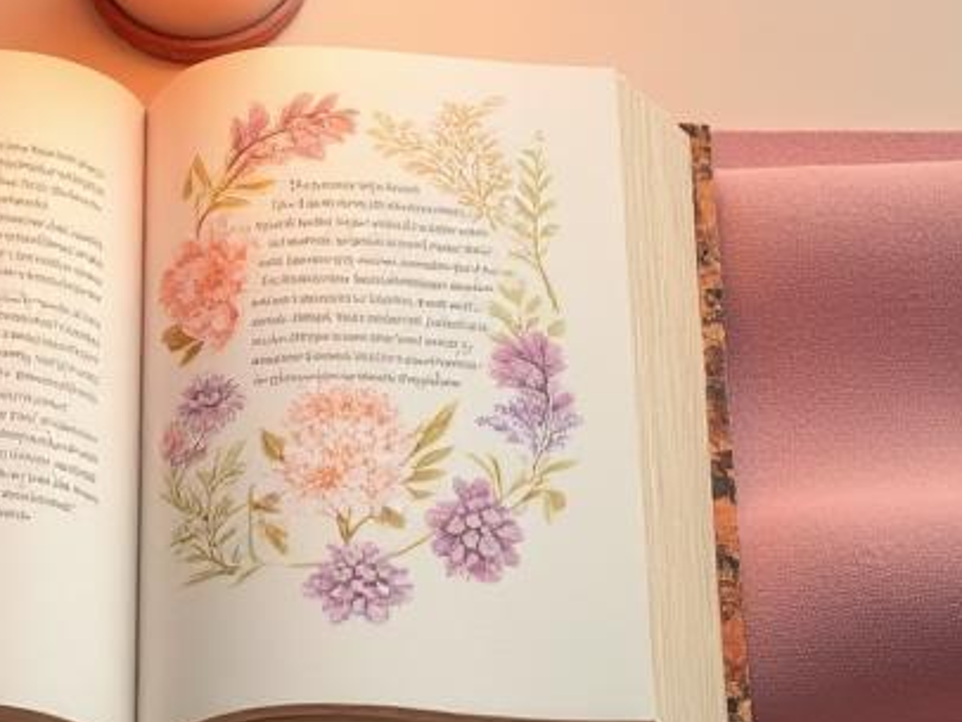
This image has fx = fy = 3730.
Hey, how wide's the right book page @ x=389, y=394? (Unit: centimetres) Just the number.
14.6
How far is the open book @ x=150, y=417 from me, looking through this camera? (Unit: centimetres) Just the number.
113.3
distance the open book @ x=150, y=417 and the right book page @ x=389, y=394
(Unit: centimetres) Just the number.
7.5
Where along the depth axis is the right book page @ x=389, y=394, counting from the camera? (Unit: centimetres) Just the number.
111.1
